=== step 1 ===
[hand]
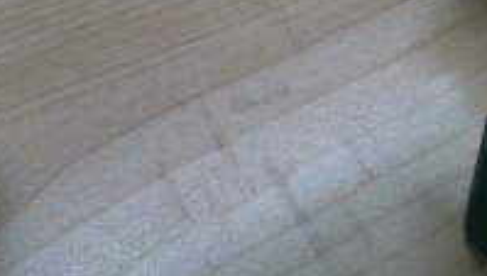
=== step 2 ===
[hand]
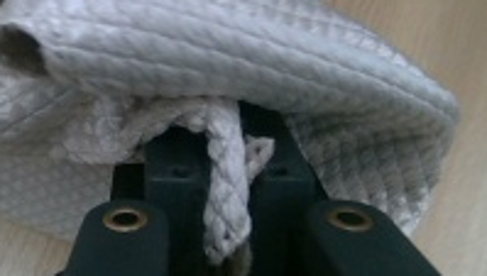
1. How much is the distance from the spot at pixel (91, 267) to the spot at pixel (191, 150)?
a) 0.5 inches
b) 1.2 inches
b)
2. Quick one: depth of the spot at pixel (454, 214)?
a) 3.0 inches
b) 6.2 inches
b)
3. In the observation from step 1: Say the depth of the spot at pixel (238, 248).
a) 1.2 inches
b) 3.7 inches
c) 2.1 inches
b)
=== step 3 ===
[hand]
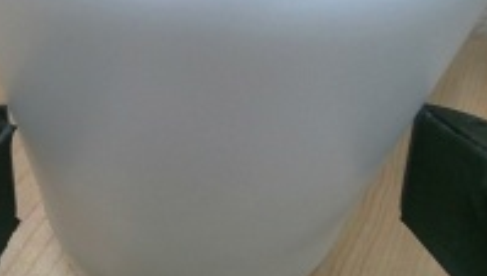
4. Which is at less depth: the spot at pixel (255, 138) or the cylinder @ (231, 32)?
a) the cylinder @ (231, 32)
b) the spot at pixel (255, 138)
a)
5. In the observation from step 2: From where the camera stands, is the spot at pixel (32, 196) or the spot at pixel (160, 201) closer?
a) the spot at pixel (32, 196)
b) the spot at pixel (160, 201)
b)
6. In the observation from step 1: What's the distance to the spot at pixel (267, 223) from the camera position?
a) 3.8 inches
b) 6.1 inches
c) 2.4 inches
a)
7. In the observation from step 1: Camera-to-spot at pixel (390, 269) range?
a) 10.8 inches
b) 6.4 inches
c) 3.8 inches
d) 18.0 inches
c)
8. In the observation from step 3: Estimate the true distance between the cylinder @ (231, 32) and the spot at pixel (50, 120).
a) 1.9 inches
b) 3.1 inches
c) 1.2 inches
c)
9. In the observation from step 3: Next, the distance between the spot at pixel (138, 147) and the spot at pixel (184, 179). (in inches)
0.3 inches
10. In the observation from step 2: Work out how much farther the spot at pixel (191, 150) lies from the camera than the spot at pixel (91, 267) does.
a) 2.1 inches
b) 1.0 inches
b)
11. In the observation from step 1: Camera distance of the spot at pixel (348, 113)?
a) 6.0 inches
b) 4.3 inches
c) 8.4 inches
b)
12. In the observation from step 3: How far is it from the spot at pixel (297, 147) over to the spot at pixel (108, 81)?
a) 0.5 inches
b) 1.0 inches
b)
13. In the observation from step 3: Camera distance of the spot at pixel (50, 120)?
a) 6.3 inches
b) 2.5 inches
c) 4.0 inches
b)
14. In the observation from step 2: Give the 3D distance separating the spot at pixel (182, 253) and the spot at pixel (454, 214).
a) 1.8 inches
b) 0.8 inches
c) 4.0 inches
c)
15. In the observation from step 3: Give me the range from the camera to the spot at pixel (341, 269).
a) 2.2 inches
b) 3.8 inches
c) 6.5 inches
c)
